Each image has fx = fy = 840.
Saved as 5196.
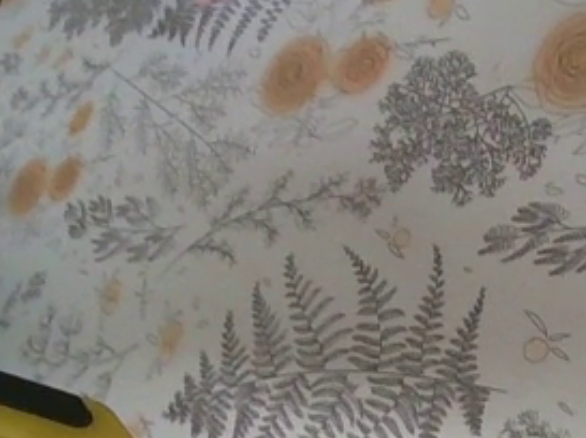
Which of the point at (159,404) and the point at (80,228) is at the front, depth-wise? point at (159,404)
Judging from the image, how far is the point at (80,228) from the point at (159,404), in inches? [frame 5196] 5.4
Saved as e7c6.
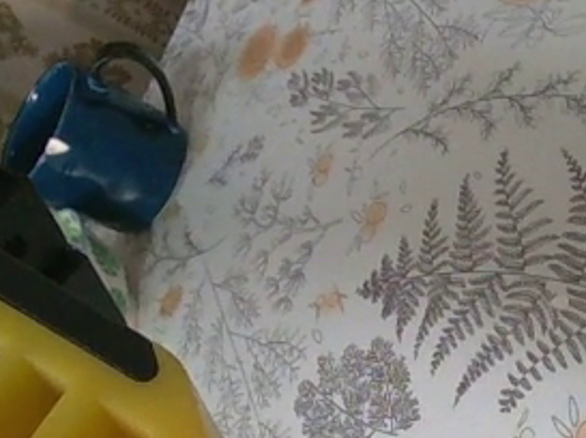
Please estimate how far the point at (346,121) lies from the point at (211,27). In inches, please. 8.4
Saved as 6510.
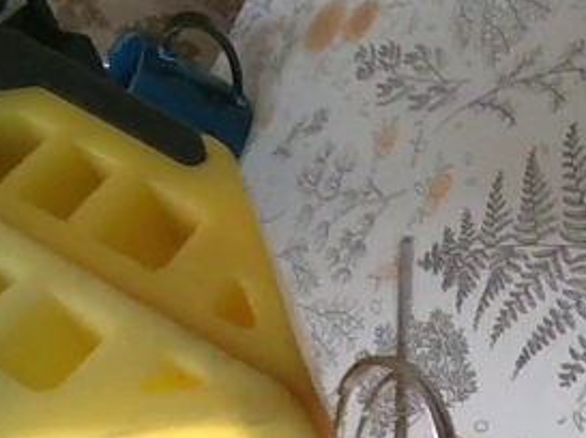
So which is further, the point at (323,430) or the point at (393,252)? point at (393,252)
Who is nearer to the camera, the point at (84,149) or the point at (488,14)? point at (84,149)
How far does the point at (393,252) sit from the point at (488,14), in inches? 4.9
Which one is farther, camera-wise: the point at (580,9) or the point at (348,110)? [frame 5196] point at (348,110)
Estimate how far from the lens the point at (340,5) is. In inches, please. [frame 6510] 20.7
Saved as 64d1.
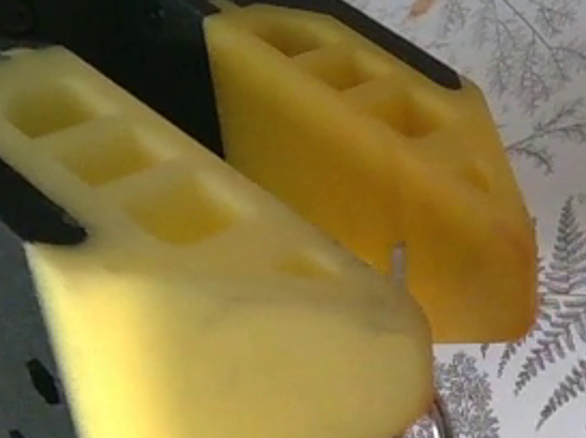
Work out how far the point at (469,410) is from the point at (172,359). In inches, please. 9.9
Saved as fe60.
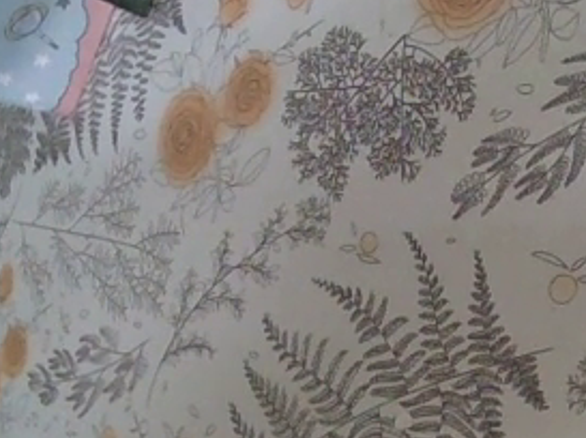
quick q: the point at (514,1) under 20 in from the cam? Yes
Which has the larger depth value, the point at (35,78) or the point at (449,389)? point at (35,78)
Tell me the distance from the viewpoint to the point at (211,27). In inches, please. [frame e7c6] 23.7
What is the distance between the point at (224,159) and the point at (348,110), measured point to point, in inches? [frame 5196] 2.9
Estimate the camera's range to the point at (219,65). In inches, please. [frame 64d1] 5.0
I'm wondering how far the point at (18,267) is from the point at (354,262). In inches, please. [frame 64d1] 1.3
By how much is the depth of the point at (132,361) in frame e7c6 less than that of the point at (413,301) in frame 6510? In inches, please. 9.6
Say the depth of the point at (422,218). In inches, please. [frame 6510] 14.7
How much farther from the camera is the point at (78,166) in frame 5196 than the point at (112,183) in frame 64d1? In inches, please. 16.0
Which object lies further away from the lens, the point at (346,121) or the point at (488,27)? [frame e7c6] point at (346,121)
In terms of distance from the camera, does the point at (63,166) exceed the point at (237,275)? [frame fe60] Yes
